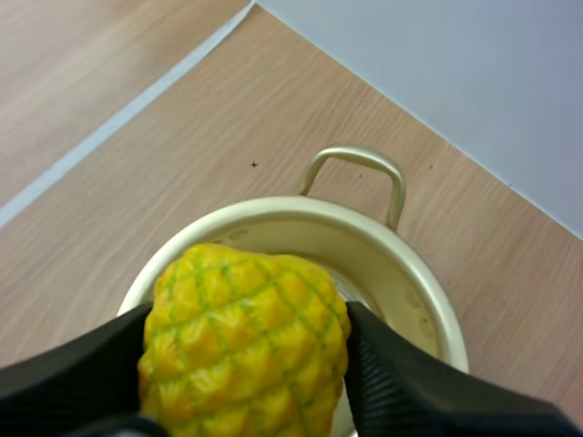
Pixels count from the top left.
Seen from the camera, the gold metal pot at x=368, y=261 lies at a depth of 18.3 cm.
